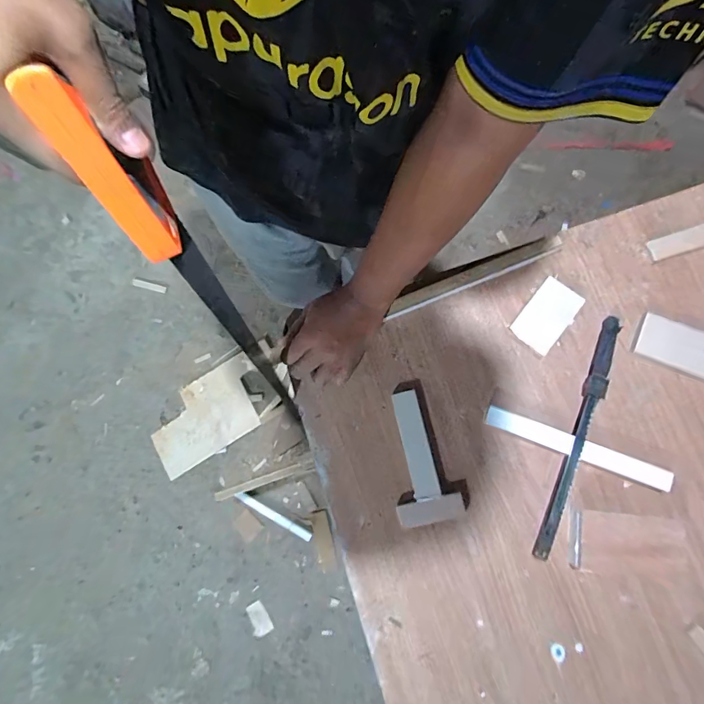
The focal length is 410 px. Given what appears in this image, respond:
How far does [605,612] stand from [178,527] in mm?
1116

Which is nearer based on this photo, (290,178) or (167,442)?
(290,178)

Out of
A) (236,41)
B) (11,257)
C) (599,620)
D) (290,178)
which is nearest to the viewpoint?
(236,41)

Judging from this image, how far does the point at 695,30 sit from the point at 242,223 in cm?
49.2

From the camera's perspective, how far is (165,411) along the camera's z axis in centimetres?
129.5

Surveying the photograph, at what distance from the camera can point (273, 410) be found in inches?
49.11

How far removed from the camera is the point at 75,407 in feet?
4.291

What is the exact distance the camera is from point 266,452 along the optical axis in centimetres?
123.5

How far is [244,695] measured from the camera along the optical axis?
1.111 meters

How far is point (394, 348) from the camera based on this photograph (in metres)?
0.540

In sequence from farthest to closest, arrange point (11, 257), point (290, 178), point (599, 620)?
point (11, 257) → point (599, 620) → point (290, 178)

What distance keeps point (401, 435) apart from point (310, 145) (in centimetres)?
34.3

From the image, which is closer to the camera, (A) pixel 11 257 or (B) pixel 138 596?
(B) pixel 138 596

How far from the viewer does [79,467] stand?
1.292 m

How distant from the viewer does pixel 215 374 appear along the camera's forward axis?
4.221 ft

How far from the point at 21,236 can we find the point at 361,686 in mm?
1783

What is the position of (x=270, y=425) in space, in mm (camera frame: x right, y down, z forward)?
(-246, 222, 1241)

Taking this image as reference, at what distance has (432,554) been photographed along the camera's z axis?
1.599 feet

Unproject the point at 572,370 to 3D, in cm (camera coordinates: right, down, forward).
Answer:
(27.6, 2.3, 51.2)

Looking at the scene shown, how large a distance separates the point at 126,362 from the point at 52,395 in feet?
0.831

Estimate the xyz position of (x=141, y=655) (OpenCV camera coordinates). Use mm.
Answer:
(-600, 868, 1170)

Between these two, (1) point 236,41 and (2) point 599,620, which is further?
(2) point 599,620

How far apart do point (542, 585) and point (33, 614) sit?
1459 mm
